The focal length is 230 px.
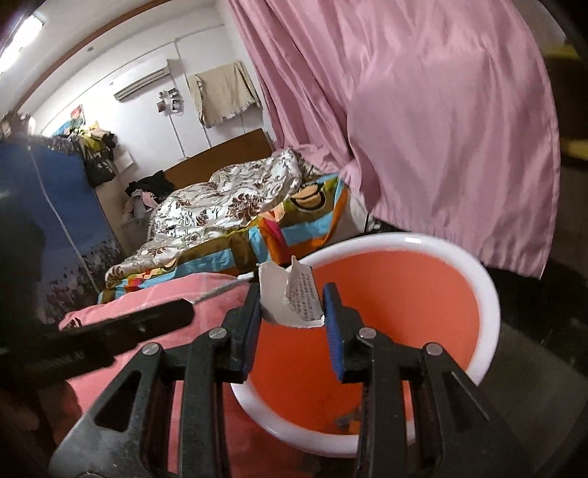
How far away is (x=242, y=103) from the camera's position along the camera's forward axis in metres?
2.34

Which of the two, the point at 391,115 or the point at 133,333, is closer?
the point at 133,333

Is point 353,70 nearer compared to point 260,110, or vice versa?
point 353,70

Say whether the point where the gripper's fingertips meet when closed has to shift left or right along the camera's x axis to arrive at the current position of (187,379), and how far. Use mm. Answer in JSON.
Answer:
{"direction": "left", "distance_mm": 32}

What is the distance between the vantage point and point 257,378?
0.20 meters

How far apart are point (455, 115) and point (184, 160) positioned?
106.90 inches

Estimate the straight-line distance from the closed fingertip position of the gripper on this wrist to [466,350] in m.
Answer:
0.17

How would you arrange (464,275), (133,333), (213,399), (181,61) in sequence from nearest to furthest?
(213,399), (133,333), (464,275), (181,61)

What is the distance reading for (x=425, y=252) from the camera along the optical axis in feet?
0.81

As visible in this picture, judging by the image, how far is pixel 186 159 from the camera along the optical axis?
2.40 m

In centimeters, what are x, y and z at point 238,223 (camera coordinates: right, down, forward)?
(-19.3, -3.7, 84.0)

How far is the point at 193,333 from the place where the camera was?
241 millimetres

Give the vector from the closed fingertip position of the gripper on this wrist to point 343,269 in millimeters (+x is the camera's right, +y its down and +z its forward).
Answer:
(77, 16, 191)

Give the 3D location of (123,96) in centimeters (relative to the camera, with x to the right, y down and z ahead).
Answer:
(-211.6, -173.6, 187.1)

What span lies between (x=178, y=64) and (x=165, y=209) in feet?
7.26

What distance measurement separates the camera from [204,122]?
7.458 feet

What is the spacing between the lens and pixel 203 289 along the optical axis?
0.35 m

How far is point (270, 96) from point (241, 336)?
6.702 feet

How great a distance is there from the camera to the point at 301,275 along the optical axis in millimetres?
127

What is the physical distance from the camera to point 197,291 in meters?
0.34

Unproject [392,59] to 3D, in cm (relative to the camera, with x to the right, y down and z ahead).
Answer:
(21.9, -37.0, 33.5)

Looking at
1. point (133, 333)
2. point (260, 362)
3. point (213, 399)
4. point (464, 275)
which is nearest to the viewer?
point (213, 399)

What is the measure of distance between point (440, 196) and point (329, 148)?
2.683ft

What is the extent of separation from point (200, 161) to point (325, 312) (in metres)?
2.72

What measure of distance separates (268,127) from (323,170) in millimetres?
1782

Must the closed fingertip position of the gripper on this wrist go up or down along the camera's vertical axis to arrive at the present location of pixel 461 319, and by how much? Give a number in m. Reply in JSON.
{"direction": "down", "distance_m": 0.054}

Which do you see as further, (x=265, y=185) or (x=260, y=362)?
(x=265, y=185)
